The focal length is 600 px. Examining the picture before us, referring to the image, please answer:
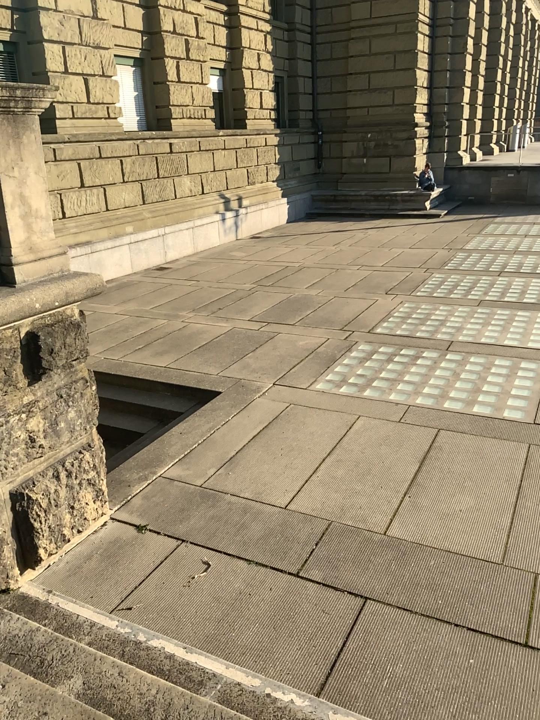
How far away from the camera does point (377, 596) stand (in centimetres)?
346

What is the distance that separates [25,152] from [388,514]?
3.24 meters

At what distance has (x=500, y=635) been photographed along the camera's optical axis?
3.13 meters

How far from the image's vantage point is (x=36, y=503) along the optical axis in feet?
11.9

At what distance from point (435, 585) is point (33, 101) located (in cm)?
359

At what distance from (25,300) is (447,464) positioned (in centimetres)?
329

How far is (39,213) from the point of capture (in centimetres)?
349

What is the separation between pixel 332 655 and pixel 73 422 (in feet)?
6.78

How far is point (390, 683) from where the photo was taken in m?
2.90

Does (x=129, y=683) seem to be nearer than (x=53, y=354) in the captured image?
Yes

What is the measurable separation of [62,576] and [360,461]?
2.36 meters

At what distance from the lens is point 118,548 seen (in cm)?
397

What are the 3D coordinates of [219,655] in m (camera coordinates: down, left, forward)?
(1.57, 0.26, 3.09)

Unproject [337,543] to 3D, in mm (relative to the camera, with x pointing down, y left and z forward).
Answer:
(1250, -450, 3916)

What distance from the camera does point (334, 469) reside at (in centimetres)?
473

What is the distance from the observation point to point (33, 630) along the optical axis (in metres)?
2.99

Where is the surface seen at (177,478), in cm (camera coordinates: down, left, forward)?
(101, 74, 481)

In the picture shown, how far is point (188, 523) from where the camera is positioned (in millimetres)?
4207

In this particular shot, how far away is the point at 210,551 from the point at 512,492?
218 cm
